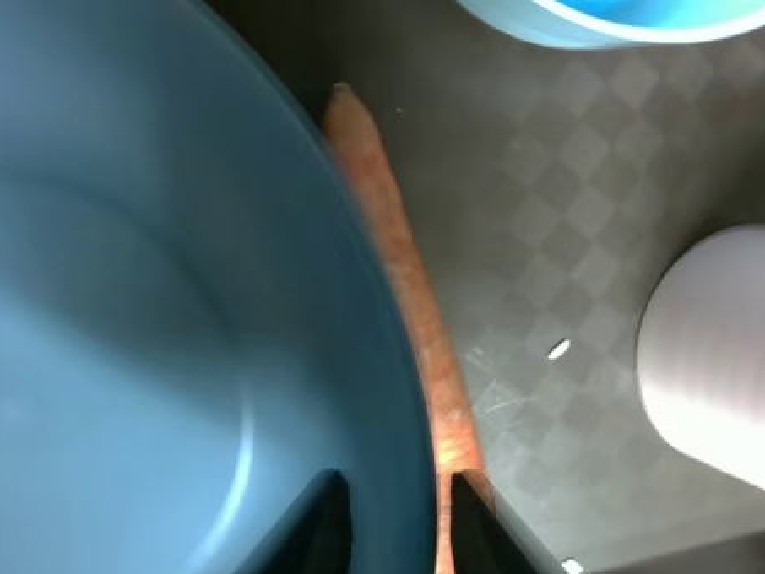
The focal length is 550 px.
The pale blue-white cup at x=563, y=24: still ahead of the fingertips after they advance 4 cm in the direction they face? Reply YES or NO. YES
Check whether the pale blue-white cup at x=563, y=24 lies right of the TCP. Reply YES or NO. YES
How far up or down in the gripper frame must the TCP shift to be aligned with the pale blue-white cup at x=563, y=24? up: 7.5 cm
